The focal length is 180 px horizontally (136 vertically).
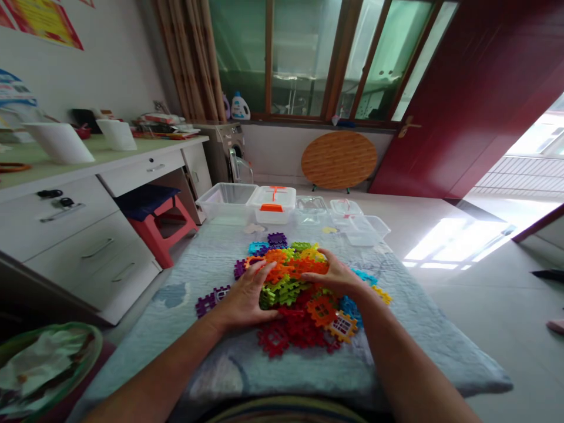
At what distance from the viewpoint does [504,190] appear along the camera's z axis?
2910 mm

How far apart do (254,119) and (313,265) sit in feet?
6.900

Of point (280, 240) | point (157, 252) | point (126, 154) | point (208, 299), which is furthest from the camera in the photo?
point (157, 252)

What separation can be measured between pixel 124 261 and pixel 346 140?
2091mm

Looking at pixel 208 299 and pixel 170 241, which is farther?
pixel 170 241

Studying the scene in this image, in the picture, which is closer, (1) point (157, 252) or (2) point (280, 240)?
(2) point (280, 240)

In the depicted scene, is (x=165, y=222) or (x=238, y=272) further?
(x=165, y=222)

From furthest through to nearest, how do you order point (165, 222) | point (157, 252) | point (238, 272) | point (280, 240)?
point (165, 222) > point (157, 252) > point (280, 240) > point (238, 272)

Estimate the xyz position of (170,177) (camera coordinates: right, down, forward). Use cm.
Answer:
(-62.2, -25.6, 103.9)

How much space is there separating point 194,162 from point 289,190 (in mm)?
807

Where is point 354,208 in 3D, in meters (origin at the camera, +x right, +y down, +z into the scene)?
(0.268, -0.017, 0.659)

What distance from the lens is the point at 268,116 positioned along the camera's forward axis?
193.4 centimetres

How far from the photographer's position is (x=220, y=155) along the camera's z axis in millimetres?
1430

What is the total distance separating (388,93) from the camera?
174.1cm

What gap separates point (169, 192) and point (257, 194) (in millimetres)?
615

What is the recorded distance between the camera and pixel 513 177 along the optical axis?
103.77 inches

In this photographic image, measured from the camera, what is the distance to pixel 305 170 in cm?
211.6

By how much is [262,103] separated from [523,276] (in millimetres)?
2844

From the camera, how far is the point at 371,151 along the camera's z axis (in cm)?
188.6

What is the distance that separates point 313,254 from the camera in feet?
1.475

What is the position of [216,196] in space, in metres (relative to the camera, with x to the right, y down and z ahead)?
(-0.245, -0.076, 0.693)

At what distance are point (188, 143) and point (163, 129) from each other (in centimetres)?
15.8

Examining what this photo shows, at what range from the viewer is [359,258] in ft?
1.690
